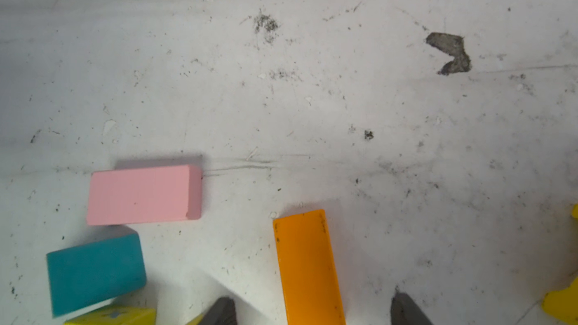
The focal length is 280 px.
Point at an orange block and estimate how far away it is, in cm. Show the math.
Location: (309, 275)
Endpoints: (281, 281), (336, 272)
Size in the image = sqrt((336 - 281)^2 + (281 - 272)^2) = 56 px
Real size: about 2.9 cm
Distance = focal length * real size / size in the image = 280 * 2.9 / 56 = 14.5 cm
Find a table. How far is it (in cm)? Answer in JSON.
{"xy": [304, 82], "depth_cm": 18.0}
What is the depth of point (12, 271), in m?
0.169
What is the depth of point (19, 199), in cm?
17.9
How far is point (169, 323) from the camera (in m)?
0.156
